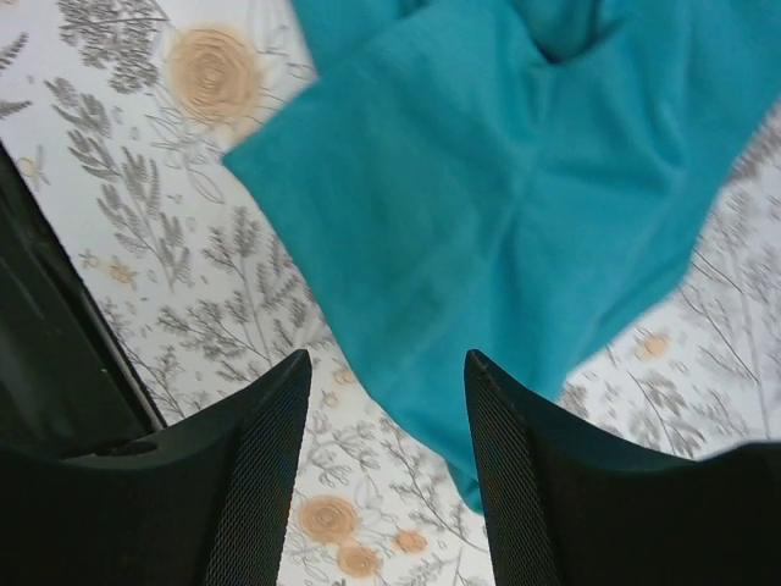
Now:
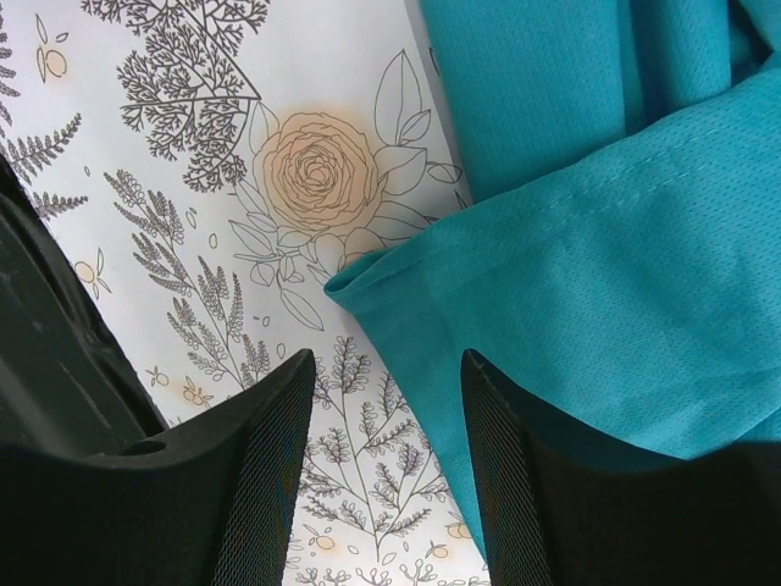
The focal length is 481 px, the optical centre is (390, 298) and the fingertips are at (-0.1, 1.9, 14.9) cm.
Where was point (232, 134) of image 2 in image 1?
[147, 47]
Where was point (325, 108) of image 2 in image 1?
[214, 25]
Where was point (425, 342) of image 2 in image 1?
[299, 204]
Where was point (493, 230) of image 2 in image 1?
[330, 98]
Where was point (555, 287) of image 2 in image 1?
[375, 137]
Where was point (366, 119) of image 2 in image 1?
[243, 33]
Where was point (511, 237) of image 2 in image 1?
[342, 103]
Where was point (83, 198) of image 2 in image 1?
[26, 102]
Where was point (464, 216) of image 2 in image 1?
[311, 90]
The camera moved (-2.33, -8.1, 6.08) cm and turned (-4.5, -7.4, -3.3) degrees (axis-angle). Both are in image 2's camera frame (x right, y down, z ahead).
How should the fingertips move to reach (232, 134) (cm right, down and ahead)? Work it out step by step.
Match in image 1: (147, 47)
Lens distortion: small
Without the rotation = (147, 47) rotated by (4.5, 7.4, 3.3) degrees = (227, 0)
Disparity in y = 0 - 134 = -134 px
Pixels from centre = 0 - 298 = -298 px
Depth = (focal length · move down - pixels from centre · move ahead) / disparity = (481 · (-8.1) - (-298) · 6.08) / (-134) = (-3896.1 - (-1811.84)) / (-134) = -2084.26 / (-134) = 15.6 cm
Right of the camera = (x - centre x) · depth / focal length = (232 - 390) · 15.6 / 481 = -5.1 cm
Down from the camera = (y - centre y) · depth / focal length = (134 - 298) · 15.6 / 481 = -5.3 cm
Offset = (right, down, depth) - fingertips = (-5.1, -5.3, 15.6) - (-0.1, 1.9, 14.9) = (-5.0, -7.2, 0.7) cm
Between the fingers? no
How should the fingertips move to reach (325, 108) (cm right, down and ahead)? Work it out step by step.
Match in image 1: (214, 25)
Lens distortion: small
Without the rotation = (214, 25) rotated by (4.5, 7.4, 3.3) degrees = (292, -24)
Disparity in y = -24 - 108 = -132 px
Pixels from centre = -24 - 298 = -322 px
Depth = (focal length · move down - pixels from centre · move ahead) / disparity = (481 · (-8.1) - (-322) · 6.08) / (-132) = (-3896.1 - (-1957.76)) / (-132) = -1938.34 / (-132) = 14.7 cm
Right of the camera = (x - centre x) · depth / focal length = (325 - 390) · 14.7 / 481 = -2.0 cm
Down from the camera = (y - centre y) · depth / focal length = (108 - 298) · 14.7 / 481 = -5.8 cm
Offset = (right, down, depth) - fingertips = (-2.0, -5.8, 14.7) - (-0.1, 1.9, 14.9) = (-1.9, -7.7, -0.2) cm
Between the fingers? no
